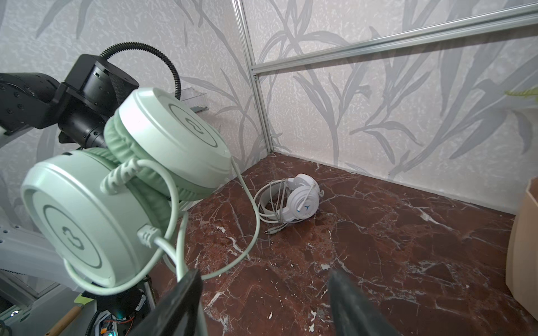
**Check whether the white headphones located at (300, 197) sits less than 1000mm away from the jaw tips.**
Yep.

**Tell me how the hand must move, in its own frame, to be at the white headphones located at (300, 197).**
You'd move 112mm to the right, 217mm down and 376mm forward.

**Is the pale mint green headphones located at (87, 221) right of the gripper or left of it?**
I'd say left.

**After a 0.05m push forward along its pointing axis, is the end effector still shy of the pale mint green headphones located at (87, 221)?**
Nope.

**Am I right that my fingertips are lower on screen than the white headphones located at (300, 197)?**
Yep.

